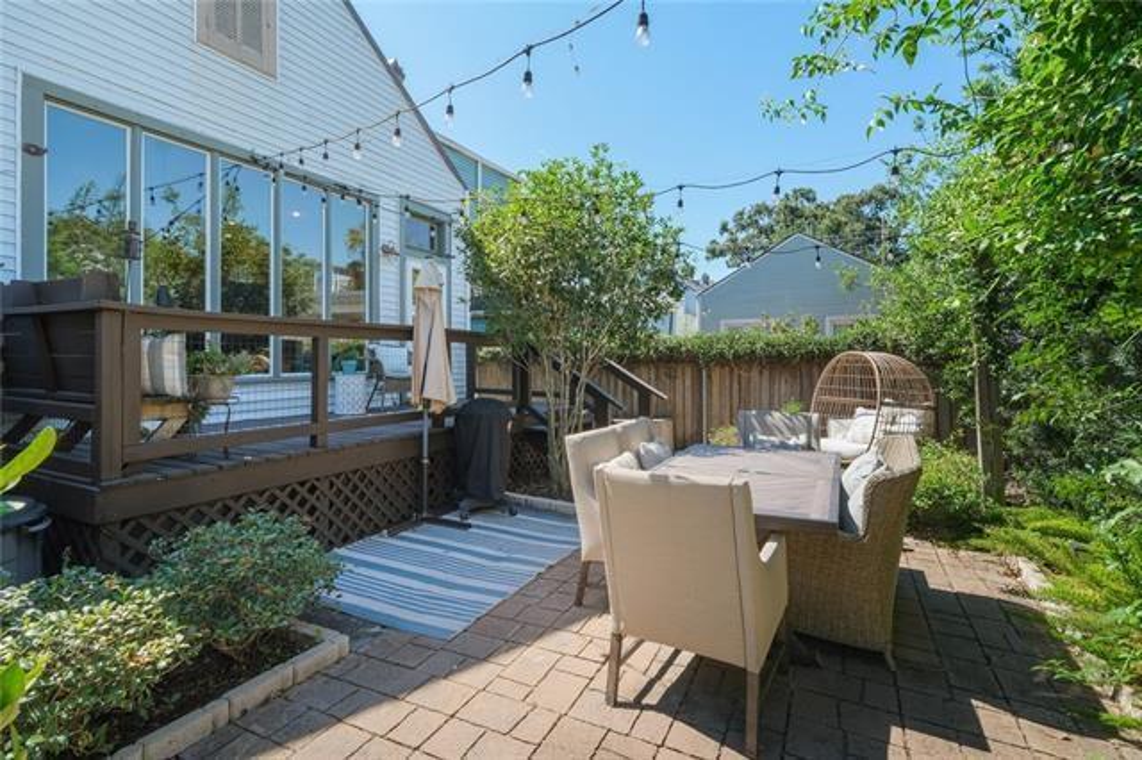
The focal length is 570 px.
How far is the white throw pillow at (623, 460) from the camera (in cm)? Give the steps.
Opposite edges: (607, 462), (641, 467)
Physical size ≈ 17.8 cm
Apparent size = √((641 - 607)² + (467 - 462)²) = 34 px
Depth = focal length × physical size / apparent size = 570 × 17.8 / 34 = 298.4 cm
